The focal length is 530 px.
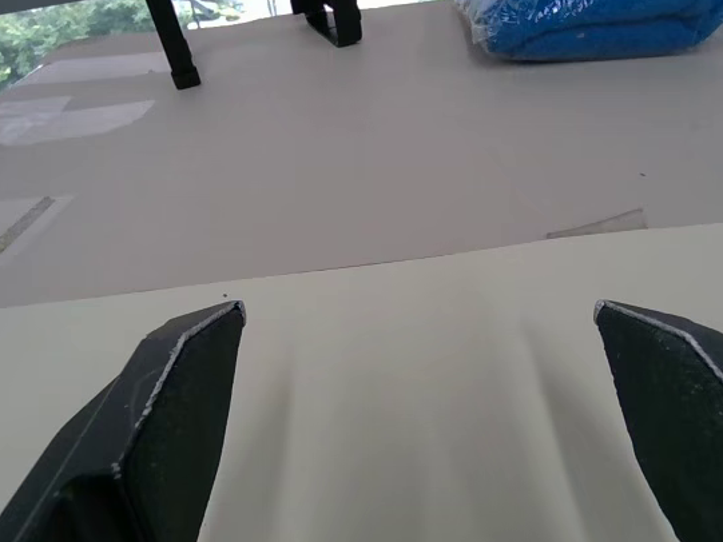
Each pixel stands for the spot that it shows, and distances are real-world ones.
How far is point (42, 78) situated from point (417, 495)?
445mm

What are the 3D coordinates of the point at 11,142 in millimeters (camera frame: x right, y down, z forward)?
(-209, -77, 323)

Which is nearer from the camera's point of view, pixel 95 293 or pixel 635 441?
pixel 635 441

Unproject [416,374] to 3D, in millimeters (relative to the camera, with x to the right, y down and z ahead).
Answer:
(15, 28, 143)

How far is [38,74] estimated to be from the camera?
16.87 inches

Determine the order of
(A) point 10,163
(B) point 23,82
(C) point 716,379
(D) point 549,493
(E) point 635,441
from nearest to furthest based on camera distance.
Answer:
(C) point 716,379 → (E) point 635,441 → (D) point 549,493 → (A) point 10,163 → (B) point 23,82

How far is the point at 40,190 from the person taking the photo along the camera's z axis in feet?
0.88

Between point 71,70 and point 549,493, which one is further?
point 71,70

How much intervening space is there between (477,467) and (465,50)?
301 mm

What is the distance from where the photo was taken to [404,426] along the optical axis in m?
0.13

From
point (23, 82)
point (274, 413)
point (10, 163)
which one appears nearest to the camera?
point (274, 413)

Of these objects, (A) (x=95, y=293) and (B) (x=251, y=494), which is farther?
(A) (x=95, y=293)

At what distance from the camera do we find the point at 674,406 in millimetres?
73

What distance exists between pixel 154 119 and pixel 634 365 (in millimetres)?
310

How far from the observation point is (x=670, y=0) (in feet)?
0.95

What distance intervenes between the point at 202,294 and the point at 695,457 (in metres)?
0.15

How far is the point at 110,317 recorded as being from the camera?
0.18 meters

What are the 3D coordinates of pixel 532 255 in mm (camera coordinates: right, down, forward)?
(58, -5, 177)

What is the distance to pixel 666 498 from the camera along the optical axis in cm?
7.5

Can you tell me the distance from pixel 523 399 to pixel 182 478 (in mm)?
90

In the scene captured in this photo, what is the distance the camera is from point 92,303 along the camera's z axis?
191mm

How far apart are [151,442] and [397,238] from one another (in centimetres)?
14.1

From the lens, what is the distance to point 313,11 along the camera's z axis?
0.43m
